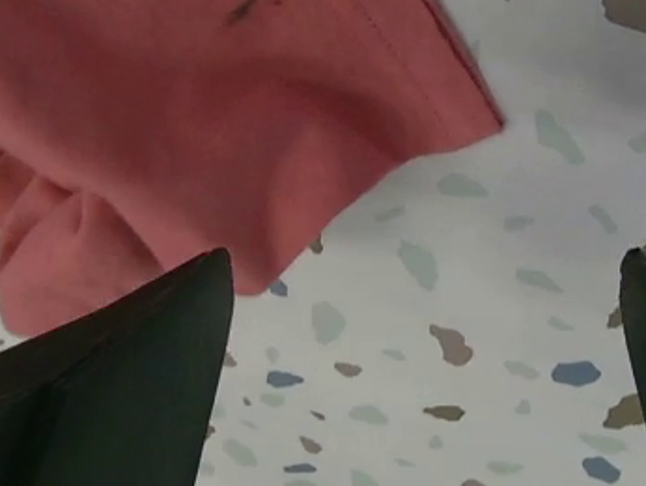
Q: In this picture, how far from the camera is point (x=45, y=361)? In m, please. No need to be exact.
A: 0.10 m.
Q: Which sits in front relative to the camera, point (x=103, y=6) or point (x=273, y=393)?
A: Point (x=103, y=6).
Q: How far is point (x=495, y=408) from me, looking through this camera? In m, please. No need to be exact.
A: 0.26 m.
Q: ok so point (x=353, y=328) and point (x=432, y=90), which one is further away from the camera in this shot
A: Point (x=353, y=328).
